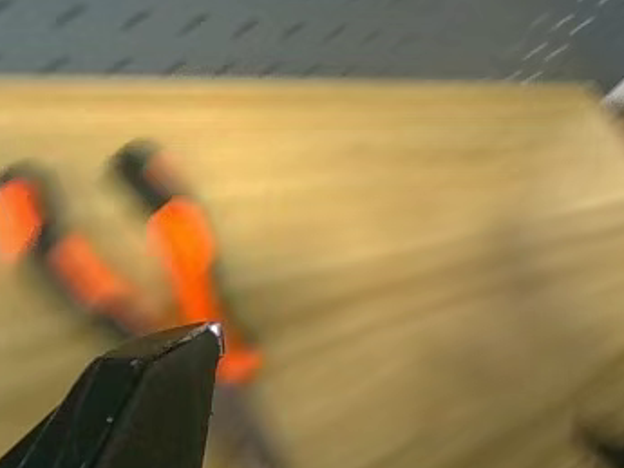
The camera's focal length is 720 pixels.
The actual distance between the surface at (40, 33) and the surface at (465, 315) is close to 19.3cm.
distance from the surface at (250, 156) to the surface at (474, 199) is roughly 12.2cm
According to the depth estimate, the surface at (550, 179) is 40.1cm from the camera.
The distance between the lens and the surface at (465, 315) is 30.3cm.
